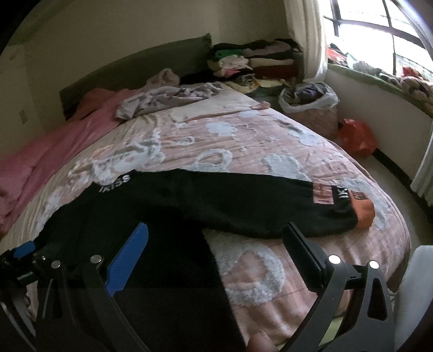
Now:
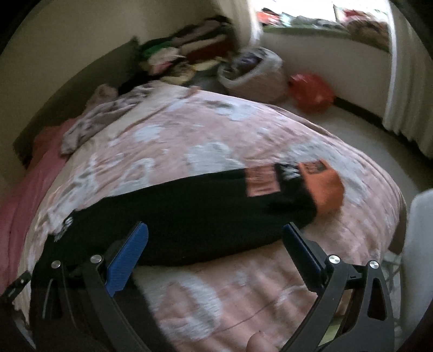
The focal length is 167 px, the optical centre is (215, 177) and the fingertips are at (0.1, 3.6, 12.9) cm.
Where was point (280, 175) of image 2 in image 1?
[336, 194]
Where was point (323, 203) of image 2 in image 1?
[361, 219]
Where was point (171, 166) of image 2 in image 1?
[251, 163]
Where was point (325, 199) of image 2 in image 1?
[363, 217]
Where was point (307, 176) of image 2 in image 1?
[353, 200]
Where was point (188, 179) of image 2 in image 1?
[269, 177]
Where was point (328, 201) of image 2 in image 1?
[365, 219]
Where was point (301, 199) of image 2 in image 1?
[348, 213]
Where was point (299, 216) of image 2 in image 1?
[345, 223]
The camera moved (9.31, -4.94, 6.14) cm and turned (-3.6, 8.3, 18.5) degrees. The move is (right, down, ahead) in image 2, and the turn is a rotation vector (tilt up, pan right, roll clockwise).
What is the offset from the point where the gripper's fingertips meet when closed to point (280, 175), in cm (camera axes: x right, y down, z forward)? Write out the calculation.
Same point in image 1: (336, 194)
Lens distortion: too large to triangulate
Estimated depth ~ 21.6 cm
Right of the camera ~ 9.0 cm
Down from the camera ~ -0.3 cm
Offset = (right, down, depth) - fingertips = (9.0, -0.3, 21.6) - (0.1, 3.6, 12.9) = (8.9, -3.9, 8.7) cm
Is that point where the fingertips would close? no
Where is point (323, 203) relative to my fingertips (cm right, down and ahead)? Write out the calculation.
Same point in image 1: (361, 219)
Lens distortion: too large to triangulate
Estimated depth ~ 15.6 cm
Right of the camera ~ 12.2 cm
Down from the camera ~ 2.8 cm
Offset = (right, down, depth) - fingertips = (12.2, 2.8, 15.6) - (0.1, 3.6, 12.9) = (12.1, -0.8, 2.7) cm
Is that point where the fingertips would close? no
